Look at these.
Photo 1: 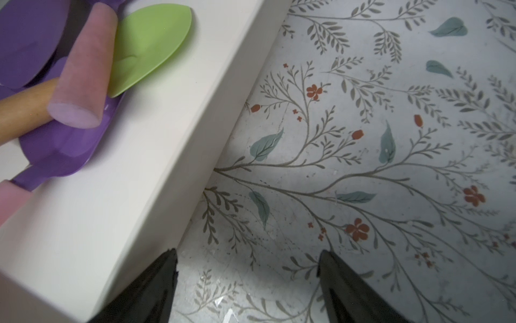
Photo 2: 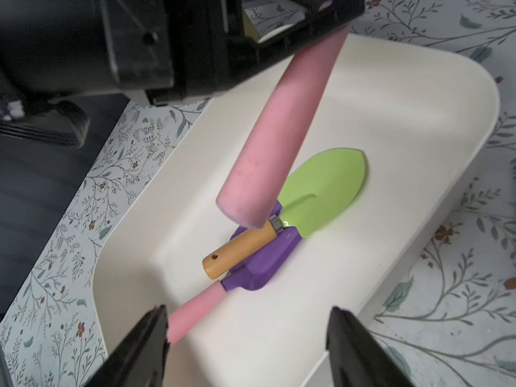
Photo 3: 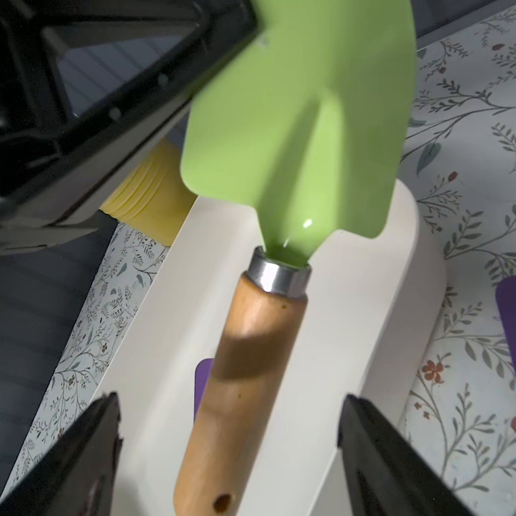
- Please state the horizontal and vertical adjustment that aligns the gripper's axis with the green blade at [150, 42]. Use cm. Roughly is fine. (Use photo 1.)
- 7 cm left, 10 cm up
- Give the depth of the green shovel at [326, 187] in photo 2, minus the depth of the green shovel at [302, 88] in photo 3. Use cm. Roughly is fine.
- 19 cm
